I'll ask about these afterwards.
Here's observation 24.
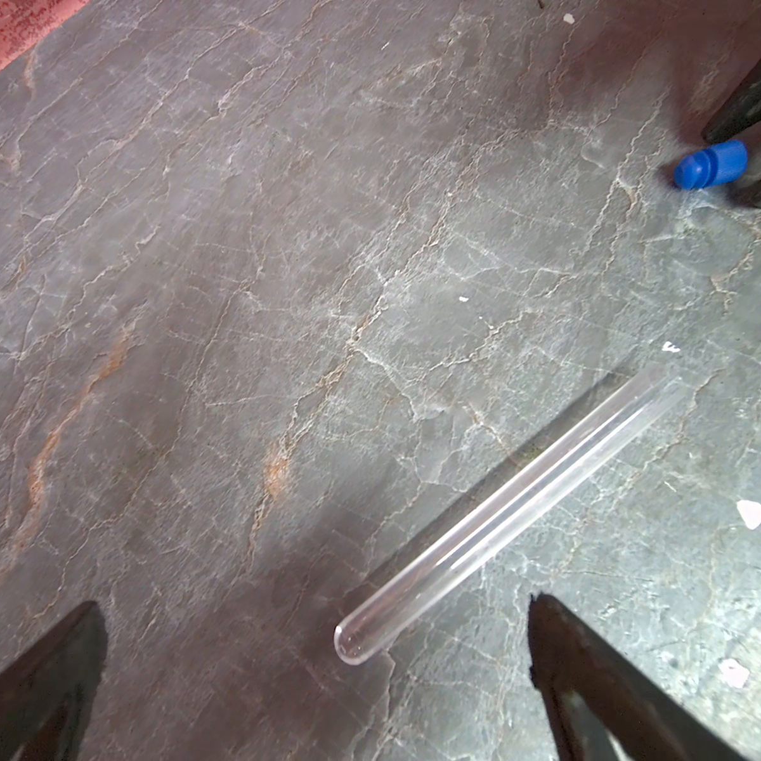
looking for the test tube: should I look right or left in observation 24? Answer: right
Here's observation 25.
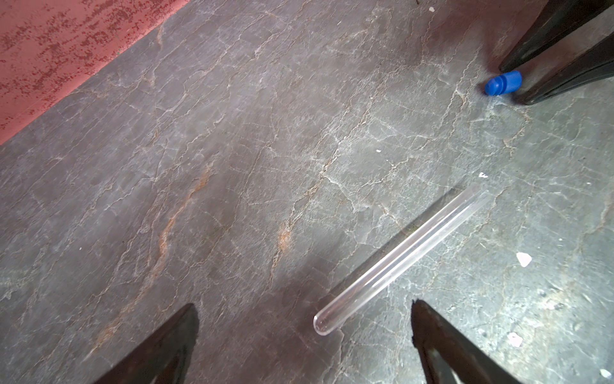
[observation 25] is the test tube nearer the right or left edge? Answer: right
